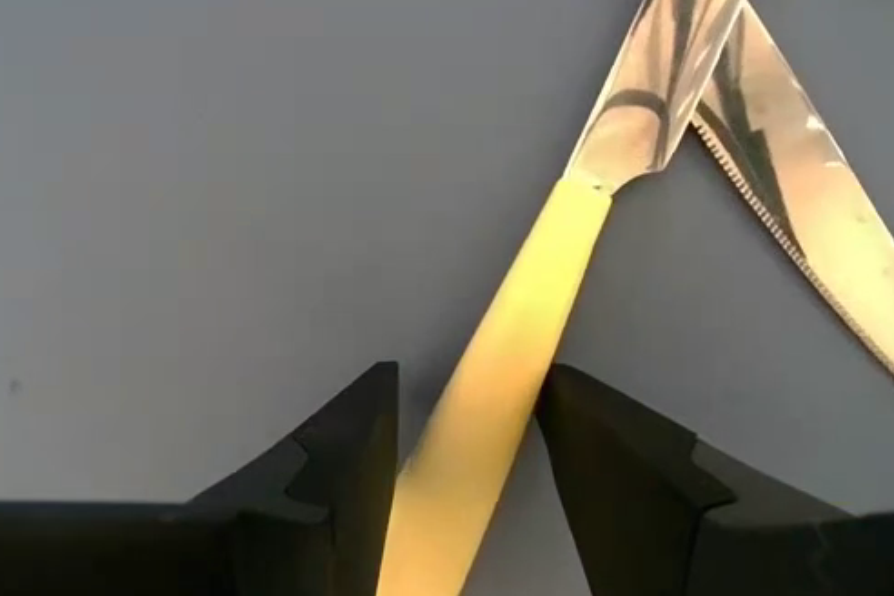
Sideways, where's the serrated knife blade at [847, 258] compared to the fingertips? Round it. right 6 centimetres
